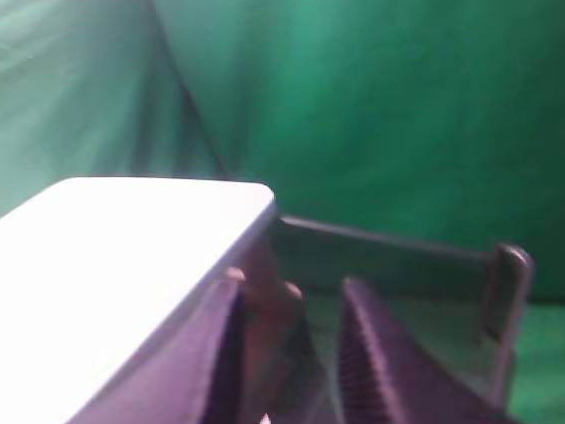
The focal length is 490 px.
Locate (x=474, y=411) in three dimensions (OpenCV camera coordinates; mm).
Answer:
(26, 27, 70)

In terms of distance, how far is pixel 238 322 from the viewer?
103 millimetres

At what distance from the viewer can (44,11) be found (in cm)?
41.9

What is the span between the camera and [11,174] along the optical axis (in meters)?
0.43

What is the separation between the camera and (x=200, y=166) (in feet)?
1.88

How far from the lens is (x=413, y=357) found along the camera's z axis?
0.09 metres

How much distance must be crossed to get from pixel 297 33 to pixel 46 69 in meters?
0.23

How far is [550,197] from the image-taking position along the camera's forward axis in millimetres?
465

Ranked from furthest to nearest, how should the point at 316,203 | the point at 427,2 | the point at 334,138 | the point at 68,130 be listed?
the point at 316,203 → the point at 334,138 → the point at 68,130 → the point at 427,2

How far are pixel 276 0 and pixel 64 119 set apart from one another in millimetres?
222

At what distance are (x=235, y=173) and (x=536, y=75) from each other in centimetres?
33.2

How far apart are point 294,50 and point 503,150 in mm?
215

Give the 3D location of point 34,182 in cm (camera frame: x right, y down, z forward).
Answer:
(-22.0, -2.6, 44.5)

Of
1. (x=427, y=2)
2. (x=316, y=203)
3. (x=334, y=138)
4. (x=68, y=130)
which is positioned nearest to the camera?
(x=427, y=2)

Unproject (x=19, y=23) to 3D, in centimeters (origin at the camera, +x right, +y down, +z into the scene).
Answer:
(-21.8, -15.6, 40.8)

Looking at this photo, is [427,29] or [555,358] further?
[555,358]

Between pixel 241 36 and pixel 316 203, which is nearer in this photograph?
pixel 241 36

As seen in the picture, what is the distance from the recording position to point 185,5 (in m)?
0.48

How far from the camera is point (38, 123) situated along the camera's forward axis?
0.44 m

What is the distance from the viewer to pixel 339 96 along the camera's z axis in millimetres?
483

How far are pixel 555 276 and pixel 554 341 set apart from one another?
0.273 ft

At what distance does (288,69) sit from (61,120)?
0.712 feet

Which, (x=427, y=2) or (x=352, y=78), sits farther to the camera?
(x=352, y=78)
